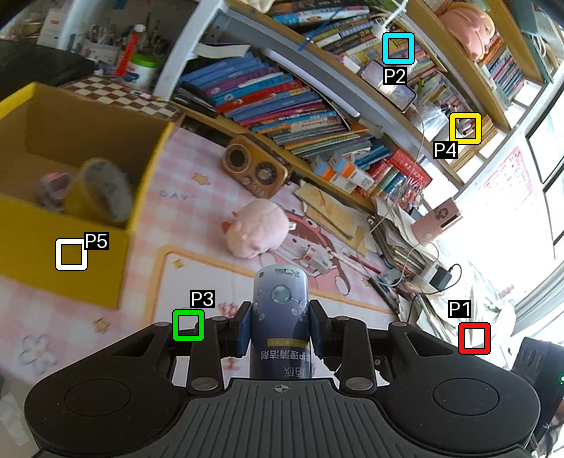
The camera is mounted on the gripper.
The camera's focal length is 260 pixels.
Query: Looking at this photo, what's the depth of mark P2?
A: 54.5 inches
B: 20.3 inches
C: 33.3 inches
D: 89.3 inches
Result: B
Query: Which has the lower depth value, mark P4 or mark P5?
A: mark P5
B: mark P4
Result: A
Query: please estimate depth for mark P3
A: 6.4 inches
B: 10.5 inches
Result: B
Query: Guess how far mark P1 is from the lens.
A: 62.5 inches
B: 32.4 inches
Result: A
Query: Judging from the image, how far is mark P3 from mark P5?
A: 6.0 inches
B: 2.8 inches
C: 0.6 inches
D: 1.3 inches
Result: A
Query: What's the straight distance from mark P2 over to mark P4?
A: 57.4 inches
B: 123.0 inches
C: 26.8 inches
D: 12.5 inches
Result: D
